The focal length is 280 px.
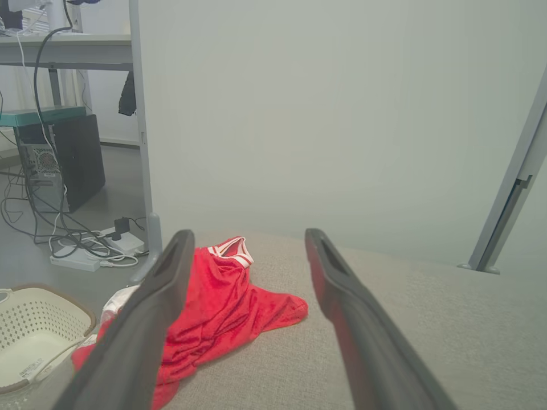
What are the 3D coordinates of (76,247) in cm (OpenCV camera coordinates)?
(-81.2, 17.5, 107.8)

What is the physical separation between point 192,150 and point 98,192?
1297mm

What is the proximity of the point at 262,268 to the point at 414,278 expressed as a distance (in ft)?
0.809

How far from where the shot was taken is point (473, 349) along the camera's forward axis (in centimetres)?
32.2

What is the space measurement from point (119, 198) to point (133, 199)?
0.084 m

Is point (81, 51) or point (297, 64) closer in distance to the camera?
point (297, 64)

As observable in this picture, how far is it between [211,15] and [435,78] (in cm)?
55.2

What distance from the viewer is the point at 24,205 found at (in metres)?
1.417

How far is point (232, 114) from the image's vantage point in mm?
759

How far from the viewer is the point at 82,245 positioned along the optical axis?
3.606 ft

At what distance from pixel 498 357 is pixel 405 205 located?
495mm

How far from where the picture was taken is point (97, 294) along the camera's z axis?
34.59 inches

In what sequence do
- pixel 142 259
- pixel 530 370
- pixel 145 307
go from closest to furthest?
pixel 145 307 < pixel 530 370 < pixel 142 259

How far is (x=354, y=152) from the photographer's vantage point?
745 millimetres

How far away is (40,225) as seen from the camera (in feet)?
4.067

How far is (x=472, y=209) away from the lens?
0.743m

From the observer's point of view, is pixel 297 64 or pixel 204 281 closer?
pixel 204 281

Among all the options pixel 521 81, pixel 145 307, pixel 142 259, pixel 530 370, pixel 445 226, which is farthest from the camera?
pixel 142 259

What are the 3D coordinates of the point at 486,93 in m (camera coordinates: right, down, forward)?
(0.481, -0.254, 0.656)

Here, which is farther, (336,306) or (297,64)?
(297,64)

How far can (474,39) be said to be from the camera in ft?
2.054

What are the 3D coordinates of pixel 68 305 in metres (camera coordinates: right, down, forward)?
(-0.512, 0.251, 0.639)

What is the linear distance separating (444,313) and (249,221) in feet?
1.889
